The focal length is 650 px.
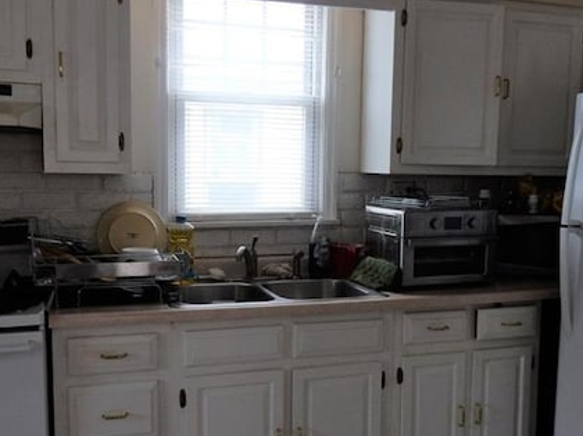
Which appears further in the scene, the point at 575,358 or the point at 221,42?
the point at 221,42

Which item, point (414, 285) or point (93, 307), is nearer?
point (93, 307)

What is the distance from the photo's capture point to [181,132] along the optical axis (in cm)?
295

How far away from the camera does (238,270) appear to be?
2.97 metres

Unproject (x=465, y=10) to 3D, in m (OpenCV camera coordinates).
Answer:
(0.77, -0.91, 2.91)

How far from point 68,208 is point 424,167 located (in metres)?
1.56

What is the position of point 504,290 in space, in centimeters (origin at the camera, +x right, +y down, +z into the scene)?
(88, 30, 270)

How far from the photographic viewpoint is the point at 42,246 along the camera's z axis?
7.77 ft

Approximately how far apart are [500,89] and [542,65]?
0.26 m

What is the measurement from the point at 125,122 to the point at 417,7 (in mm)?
1339

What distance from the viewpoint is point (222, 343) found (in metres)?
2.32

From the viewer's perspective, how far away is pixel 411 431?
2.59m

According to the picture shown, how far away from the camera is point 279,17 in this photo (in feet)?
9.99

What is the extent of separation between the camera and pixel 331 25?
312 cm

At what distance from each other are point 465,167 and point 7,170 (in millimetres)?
1974

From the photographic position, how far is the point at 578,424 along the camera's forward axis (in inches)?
97.6

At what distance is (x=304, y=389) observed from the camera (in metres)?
2.43

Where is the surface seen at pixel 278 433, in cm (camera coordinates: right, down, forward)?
(-5, 80, 240)

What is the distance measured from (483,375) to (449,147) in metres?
1.01

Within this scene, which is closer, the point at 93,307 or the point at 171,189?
the point at 93,307

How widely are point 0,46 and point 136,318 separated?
43.0 inches
